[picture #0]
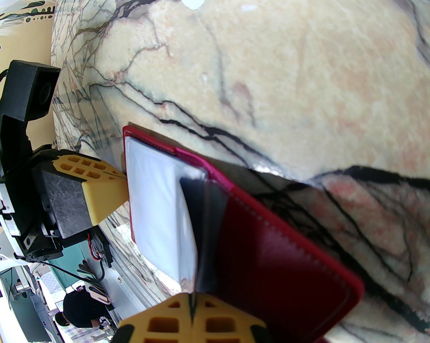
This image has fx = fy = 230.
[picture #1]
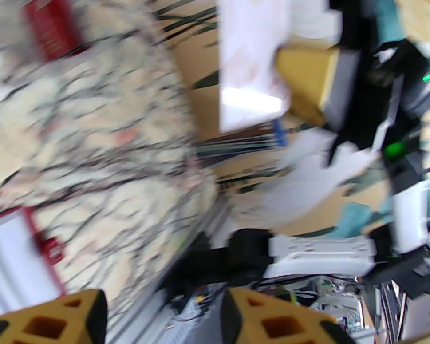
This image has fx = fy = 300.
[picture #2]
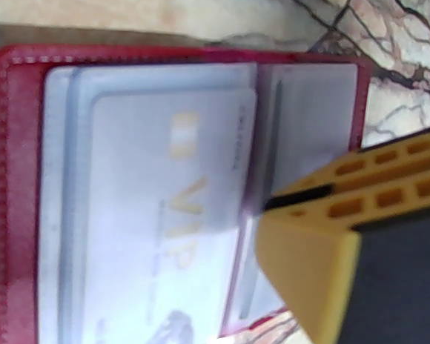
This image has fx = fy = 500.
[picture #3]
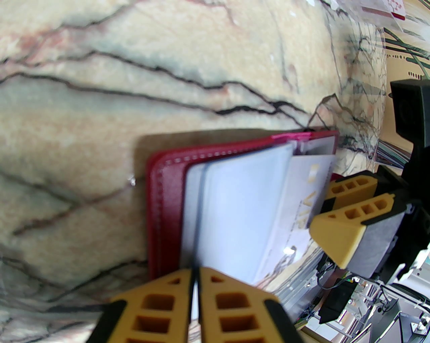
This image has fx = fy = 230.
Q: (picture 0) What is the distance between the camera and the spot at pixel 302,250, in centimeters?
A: 6.8
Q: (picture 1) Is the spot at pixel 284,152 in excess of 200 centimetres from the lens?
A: no
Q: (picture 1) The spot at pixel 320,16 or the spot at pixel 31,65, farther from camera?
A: spot at pixel 320,16
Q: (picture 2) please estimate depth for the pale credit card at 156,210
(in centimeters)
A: 12.5
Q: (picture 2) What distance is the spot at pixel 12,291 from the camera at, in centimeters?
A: 10.6
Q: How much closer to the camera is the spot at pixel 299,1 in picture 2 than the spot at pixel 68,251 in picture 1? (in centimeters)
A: 12.2
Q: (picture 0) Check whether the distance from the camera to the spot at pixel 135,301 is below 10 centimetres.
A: no
